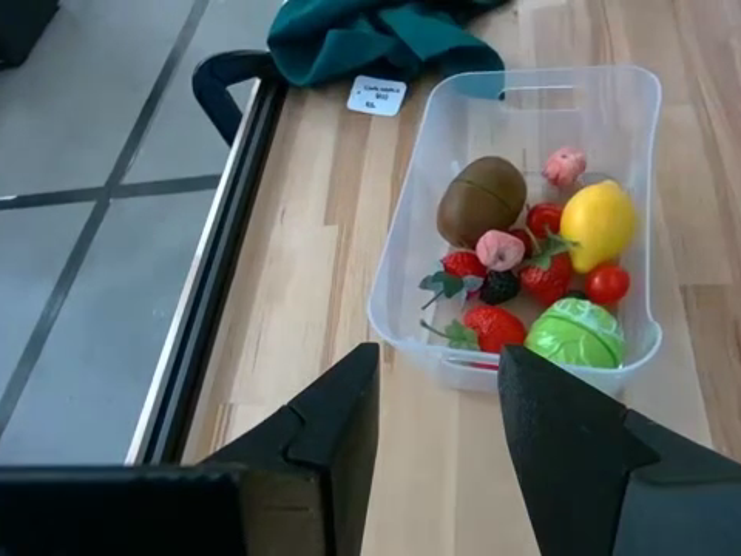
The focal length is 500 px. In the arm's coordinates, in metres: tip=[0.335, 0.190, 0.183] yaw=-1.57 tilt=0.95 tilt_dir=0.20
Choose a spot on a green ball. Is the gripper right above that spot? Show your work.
Green ball: pixel (578, 335)
Spot straight below the gripper: (522, 508)
Gap right in the image ≈ 0.040 m
Gap up in the image ≈ 0.067 m
Image right, in the arm's axes = (cos(yaw), sin(yaw)) = (cos(-1.57), sin(-1.57)) = (0.001, -1.000)
Image up, in the arm's axes = (-sin(yaw), cos(yaw)) = (1.000, 0.001)
Move = gap right × image right + gap up × image up = 0.040 × (0.001, -1.000) + 0.067 × (1.000, 0.001) = (0.067, -0.040) m
New position = tip + move = (0.335, 0.190) + (0.067, -0.040) = (0.402, 0.150) m
Distance to move = √(0.067² + (-0.040)²) = 0.078 m
Lined up (within 0.02 m)? 0.078 ≥ 0.02, so no
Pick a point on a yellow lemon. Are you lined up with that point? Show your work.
Yellow lemon: pixel (596, 224)
Spot straight below the gripper: (522, 508)
Gap right in the image ≈ 0.064 m
Gap up in the image ≈ 0.141 m
Image right, in the arm's axes = (cos(yaw), sin(yaw)) = (cos(-1.57), sin(-1.57)) = (0.001, -1.000)
Image up, in the arm's axes = (-sin(yaw), cos(yaw)) = (1.000, 0.001)
Move = gap right × image right + gap up × image up = 0.064 × (0.001, -1.000) + 0.141 × (1.000, 0.001) = (0.141, -0.064) m
New position = tip + move = (0.335, 0.190) + (0.141, -0.064) = (0.476, 0.126) m
Distance to move = √(0.141² + (-0.064)²) = 0.155 m
Lined up (within 0.02 m)? 0.155 ≥ 0.02, so no
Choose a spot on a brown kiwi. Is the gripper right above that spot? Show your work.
Brown kiwi: pixel (480, 198)
Spot straight below the gripper: (522, 508)
Gap right in the image ≈ 0.001 m
Gap up in the image ≈ 0.171 m
Image right, in the arm's axes = (cos(yaw), sin(yaw)) = (cos(-1.57), sin(-1.57)) = (0.001, -1.000)
Image up, in the arm's axes = (-sin(yaw), cos(yaw)) = (1.000, 0.001)
Move = gap right × image right + gap up × image up = 0.001 × (0.001, -1.000) + 0.171 × (1.000, 0.001) = (0.171, -0.001) m
New position = tip + move = (0.335, 0.190) + (0.171, -0.001) = (0.506, 0.189) m
Distance to move = √(0.171² + (-0.001)²) = 0.171 m
Lined up (within 0.02 m)? 0.171 ≥ 0.02, so no
